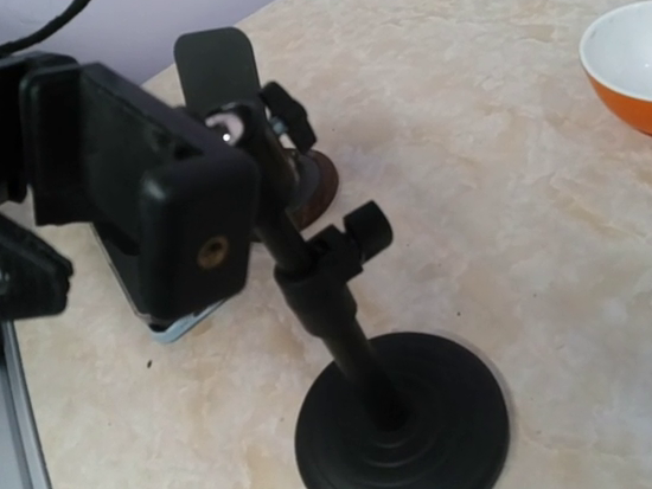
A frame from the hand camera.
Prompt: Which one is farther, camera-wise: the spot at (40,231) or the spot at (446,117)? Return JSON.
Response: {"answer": "spot at (40,231)"}

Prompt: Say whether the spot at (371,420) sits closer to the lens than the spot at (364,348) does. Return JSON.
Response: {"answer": false}

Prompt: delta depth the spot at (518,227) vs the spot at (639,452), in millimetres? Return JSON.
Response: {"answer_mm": 110}

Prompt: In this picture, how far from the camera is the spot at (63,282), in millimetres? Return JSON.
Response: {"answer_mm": 140}

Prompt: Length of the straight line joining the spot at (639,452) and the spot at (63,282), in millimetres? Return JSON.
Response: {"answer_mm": 260}

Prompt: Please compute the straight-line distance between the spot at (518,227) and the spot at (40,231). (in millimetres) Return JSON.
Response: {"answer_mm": 437}

